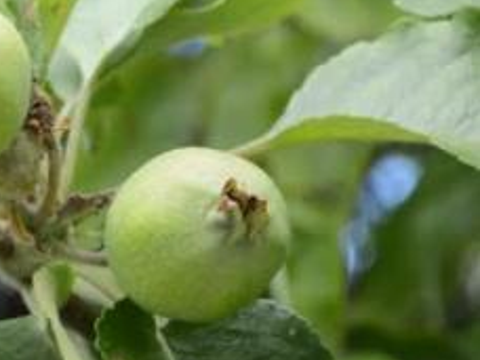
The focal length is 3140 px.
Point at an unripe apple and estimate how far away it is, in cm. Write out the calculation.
Location: (196, 234)
Edge pixels: (108, 257), (285, 209)
Size in pixels = sqrt((285 - 108)^2 + (257 - 209)^2) = 183 px
Real size: about 3.3 cm
Distance = focal length * real size / size in pixels = 3140 * 3.3 / 183 = 56.6 cm
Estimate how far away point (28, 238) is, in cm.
61.7
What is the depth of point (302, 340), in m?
0.606
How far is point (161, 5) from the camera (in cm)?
65.4
